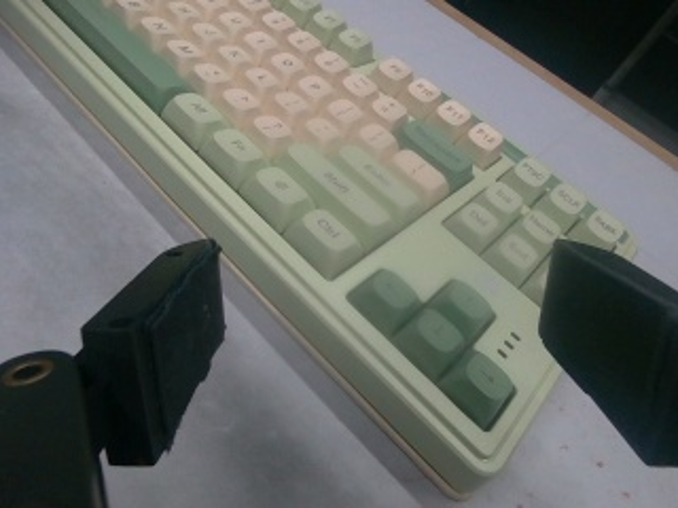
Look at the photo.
estimated depth of the spot at (98, 204):
166 mm
the arrow keys located at (435, 327) camera range:
140 mm
further back: the spot at (526, 121) or the spot at (465, 422):
The spot at (526, 121)
the spot at (130, 144) distance to camera:
176 mm
distance camera to the spot at (357, 367):
140 mm
